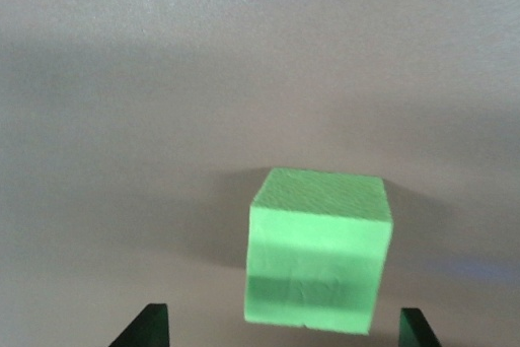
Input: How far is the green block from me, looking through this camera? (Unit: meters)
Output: Estimated at 0.169 metres.
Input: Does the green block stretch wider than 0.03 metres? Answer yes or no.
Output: Yes
